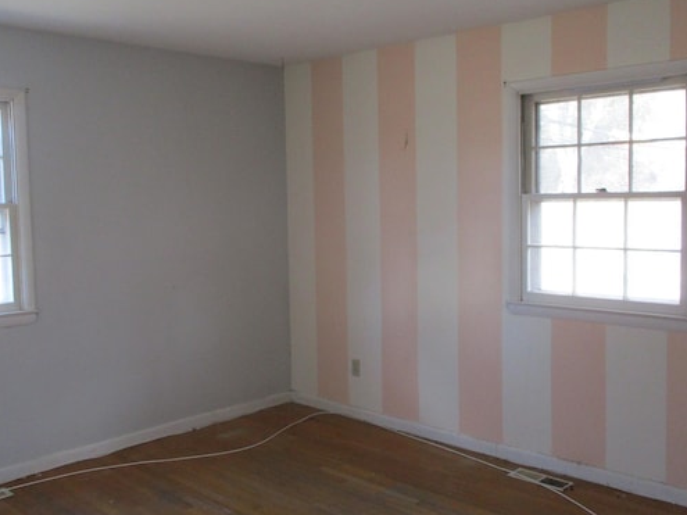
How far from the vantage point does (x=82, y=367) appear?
4.11m

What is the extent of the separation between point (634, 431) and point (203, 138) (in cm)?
318

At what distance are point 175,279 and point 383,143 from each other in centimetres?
165

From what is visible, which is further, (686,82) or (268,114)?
(268,114)

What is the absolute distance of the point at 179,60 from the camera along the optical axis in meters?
4.46

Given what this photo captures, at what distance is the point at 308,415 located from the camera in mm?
4921

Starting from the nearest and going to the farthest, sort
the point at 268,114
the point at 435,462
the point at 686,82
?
the point at 686,82 < the point at 435,462 < the point at 268,114

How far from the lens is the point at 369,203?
183 inches

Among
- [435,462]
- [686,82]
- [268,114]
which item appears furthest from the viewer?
[268,114]

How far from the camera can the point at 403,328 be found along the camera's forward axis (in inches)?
179

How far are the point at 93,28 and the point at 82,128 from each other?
59cm

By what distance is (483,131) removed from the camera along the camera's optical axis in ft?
13.2

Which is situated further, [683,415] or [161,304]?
[161,304]

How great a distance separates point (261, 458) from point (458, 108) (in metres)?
2.42

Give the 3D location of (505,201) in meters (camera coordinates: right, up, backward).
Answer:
(0.94, 0.32, -3.94)

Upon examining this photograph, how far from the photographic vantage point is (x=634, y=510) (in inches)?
133

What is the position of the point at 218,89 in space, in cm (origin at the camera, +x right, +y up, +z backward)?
(-86, 116, -468)

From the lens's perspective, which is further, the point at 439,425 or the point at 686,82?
the point at 439,425

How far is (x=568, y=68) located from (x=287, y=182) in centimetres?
227

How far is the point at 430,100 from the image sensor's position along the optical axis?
4251 mm

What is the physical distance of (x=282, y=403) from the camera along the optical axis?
205 inches

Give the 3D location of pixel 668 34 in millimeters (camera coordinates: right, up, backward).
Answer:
(1580, 1087, -3315)

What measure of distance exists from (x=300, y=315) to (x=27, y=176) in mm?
2188
